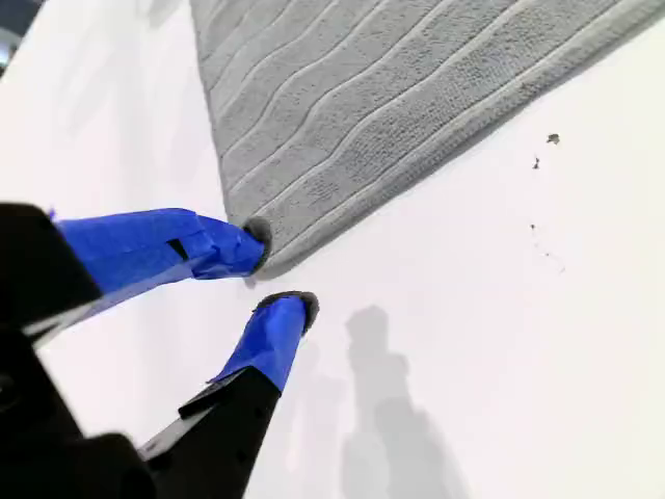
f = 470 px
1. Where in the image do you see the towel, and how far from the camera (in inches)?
(x=364, y=104), 7 in
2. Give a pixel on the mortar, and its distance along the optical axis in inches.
Not visible.
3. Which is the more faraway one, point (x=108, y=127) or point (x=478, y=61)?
Point (x=108, y=127).
